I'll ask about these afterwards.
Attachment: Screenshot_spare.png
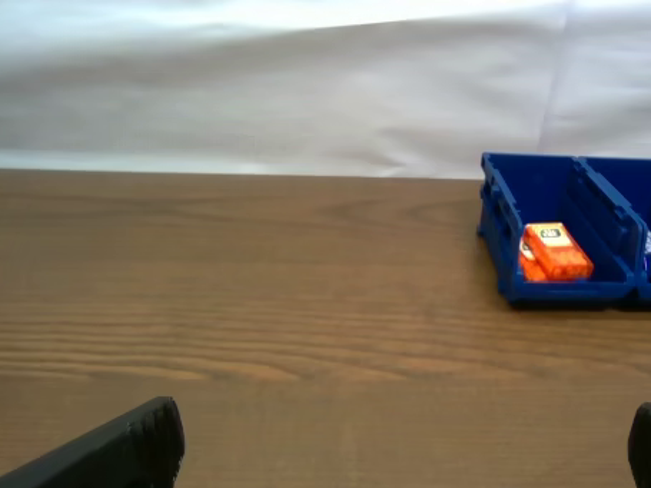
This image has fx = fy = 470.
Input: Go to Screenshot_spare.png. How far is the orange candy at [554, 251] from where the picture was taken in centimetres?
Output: 38.3 cm.
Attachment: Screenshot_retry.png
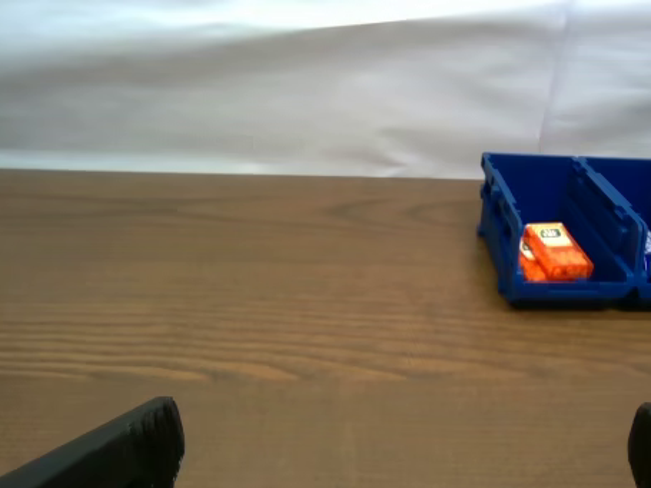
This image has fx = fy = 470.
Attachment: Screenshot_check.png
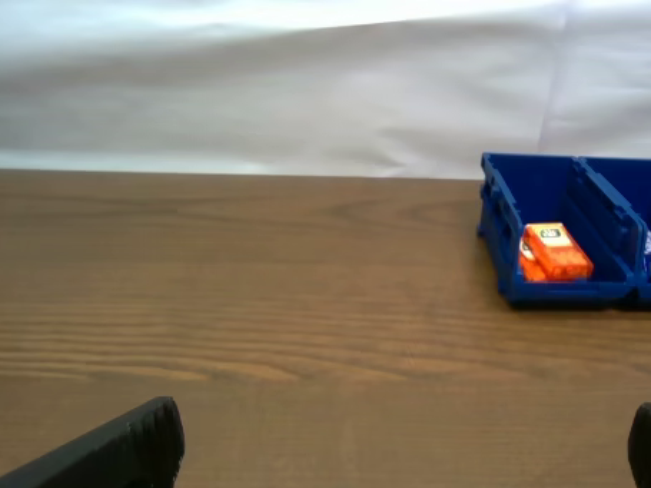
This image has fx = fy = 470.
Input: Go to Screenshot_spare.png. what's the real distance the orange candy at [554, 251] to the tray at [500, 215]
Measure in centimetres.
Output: 5.7 cm.
